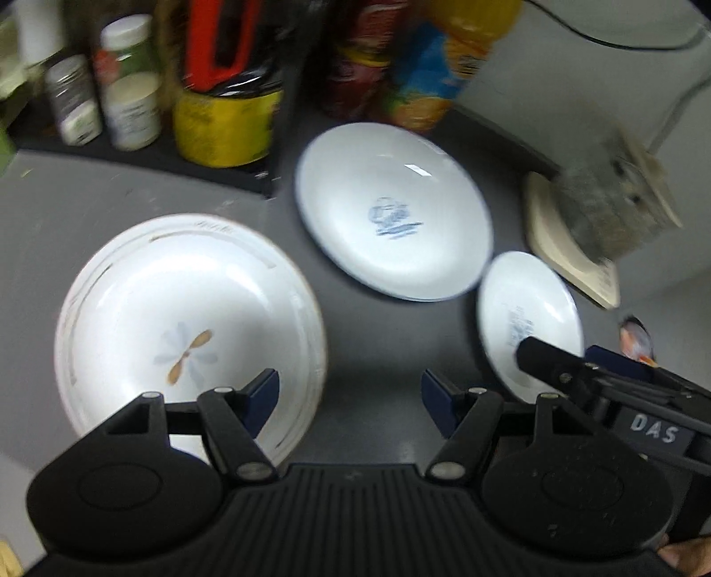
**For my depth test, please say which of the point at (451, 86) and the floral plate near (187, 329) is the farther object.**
point at (451, 86)

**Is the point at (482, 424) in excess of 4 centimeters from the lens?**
Yes

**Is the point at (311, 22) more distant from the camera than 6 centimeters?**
Yes

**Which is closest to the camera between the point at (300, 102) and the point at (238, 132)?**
point at (238, 132)

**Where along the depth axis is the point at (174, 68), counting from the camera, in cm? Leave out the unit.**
20.6

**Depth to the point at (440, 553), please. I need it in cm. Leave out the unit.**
3.8

